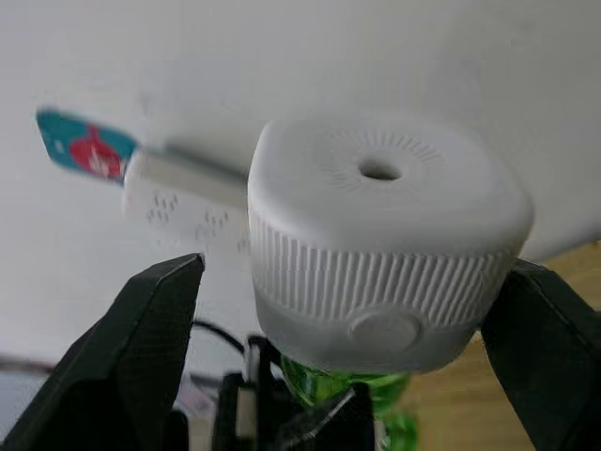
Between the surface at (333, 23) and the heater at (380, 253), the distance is 0.183 meters.
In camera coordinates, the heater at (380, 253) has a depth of 0.066 meters.
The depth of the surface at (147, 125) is 0.275 meters.
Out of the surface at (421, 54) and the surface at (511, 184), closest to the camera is the surface at (511, 184).
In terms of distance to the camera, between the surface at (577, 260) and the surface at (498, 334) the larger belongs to the surface at (577, 260).
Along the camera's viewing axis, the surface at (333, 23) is 0.205 meters out.
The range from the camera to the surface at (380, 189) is 0.074 meters.
